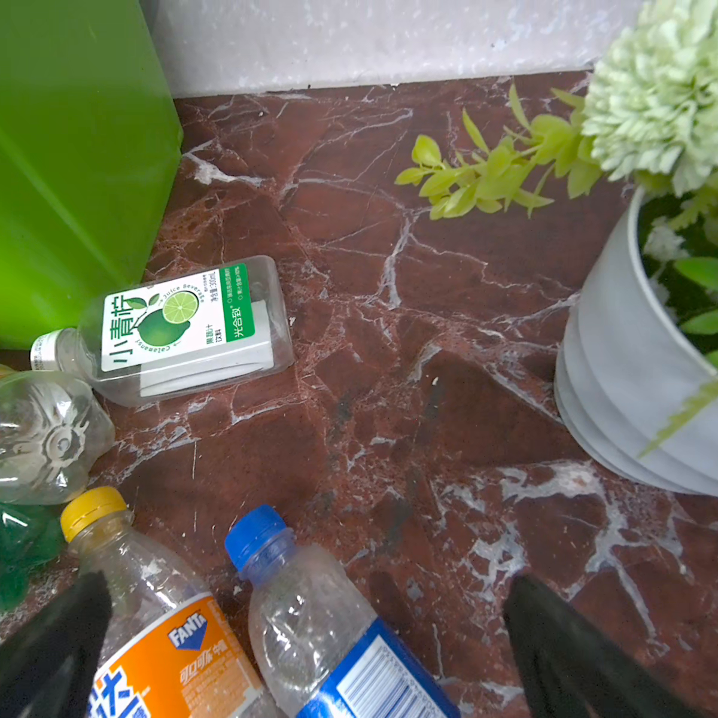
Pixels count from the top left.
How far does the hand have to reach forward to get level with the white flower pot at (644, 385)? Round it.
The fingertips would come level with the white flower pot at (644, 385) after a forward move of 6 cm.
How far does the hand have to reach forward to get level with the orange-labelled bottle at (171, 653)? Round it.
The fingertips would come level with the orange-labelled bottle at (171, 653) after a forward move of 3 cm.
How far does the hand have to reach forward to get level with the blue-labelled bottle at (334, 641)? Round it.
The fingertips would come level with the blue-labelled bottle at (334, 641) after a forward move of 3 cm.
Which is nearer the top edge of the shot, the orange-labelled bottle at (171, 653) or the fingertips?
The fingertips are closer to the top edge than the orange-labelled bottle at (171, 653).
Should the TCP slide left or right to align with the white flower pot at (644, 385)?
In the photo, the white flower pot at (644, 385) is found to the right of the gripper.
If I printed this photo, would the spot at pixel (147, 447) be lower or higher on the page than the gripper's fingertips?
In the photo, the spot at pixel (147, 447) appears higher than the gripper's fingertips.
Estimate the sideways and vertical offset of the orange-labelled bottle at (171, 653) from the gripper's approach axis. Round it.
To line the gripper up with the orange-labelled bottle at (171, 653) in its own frame, it should move 5 cm to the left and 8 cm down.
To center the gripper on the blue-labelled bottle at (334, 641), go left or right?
From the hand's current position, the blue-labelled bottle at (334, 641) is to the right.
